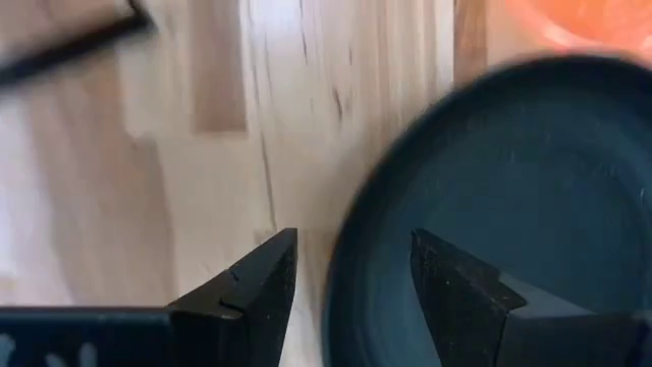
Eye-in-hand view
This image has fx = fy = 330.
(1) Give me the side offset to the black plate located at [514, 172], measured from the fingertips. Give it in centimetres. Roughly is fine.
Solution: Maybe 8 centimetres right.
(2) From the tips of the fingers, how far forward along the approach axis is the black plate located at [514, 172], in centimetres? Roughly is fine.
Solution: 5 centimetres forward.
